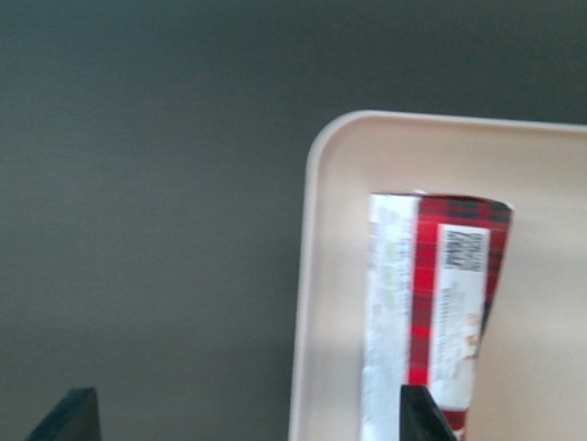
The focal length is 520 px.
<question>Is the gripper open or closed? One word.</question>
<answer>Open</answer>
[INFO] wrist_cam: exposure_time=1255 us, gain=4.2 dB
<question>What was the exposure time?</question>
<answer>1255 us</answer>
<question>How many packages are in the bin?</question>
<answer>Just one</answer>
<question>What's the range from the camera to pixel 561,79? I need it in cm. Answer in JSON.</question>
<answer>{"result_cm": 30.5}</answer>
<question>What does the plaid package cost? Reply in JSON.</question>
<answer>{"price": null, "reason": "can't tell from the photo"}</answer>
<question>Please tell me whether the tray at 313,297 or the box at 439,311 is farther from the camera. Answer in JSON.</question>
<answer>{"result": "tray"}</answer>
